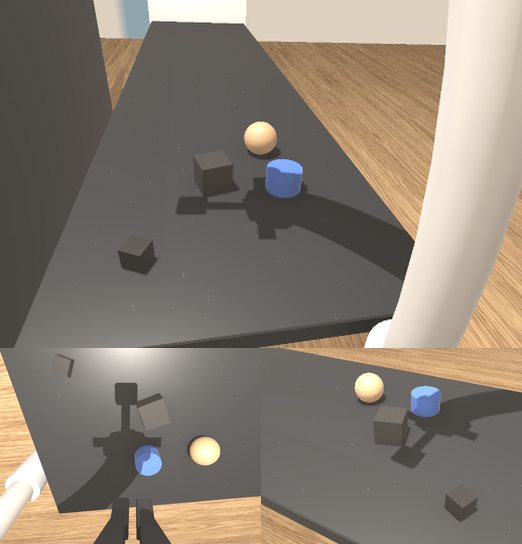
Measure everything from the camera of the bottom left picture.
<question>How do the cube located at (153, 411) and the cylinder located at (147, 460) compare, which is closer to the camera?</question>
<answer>The cube</answer>
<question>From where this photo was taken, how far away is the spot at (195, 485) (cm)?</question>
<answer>53.3cm</answer>
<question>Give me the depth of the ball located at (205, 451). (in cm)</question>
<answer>41.6cm</answer>
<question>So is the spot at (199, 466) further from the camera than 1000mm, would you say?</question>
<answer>No</answer>
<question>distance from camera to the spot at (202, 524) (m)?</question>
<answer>1.560m</answer>
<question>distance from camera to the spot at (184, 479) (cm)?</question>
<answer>52.3cm</answer>
